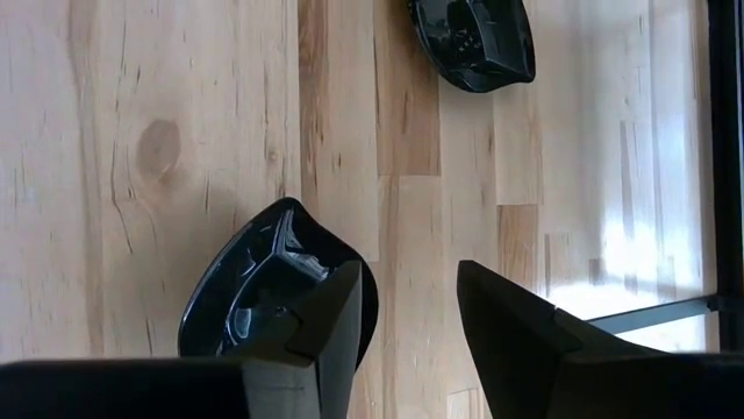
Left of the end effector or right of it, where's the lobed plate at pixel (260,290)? left
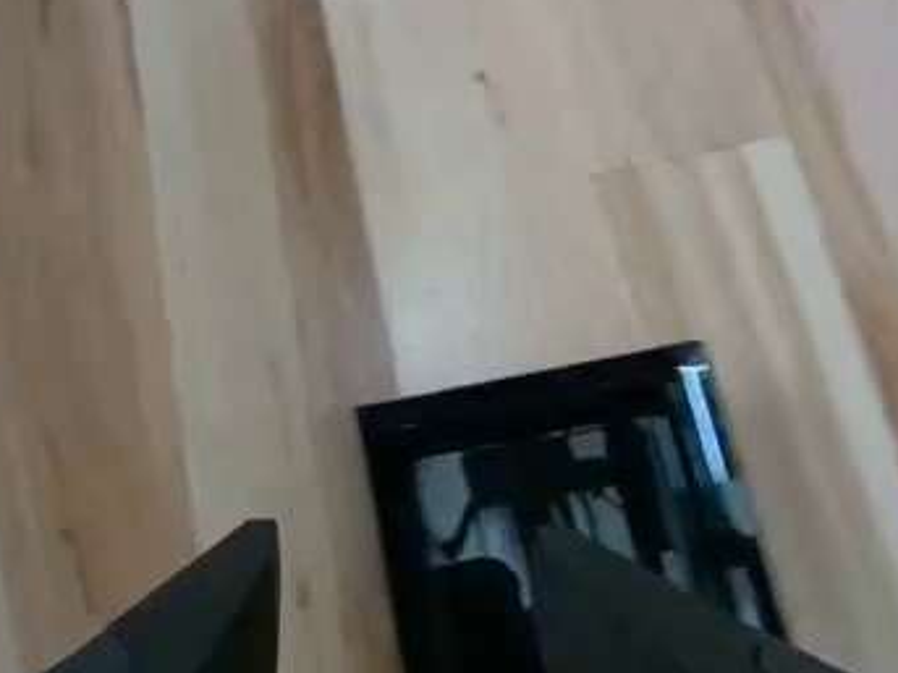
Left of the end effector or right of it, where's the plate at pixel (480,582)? right
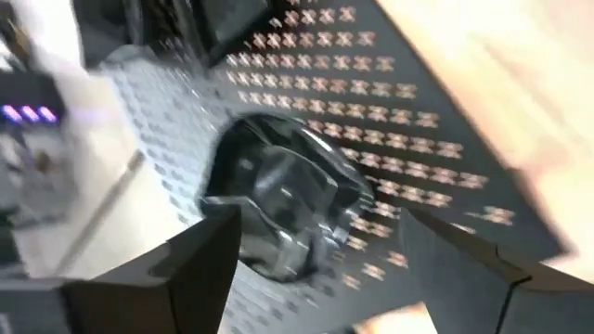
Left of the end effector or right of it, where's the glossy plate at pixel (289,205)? left
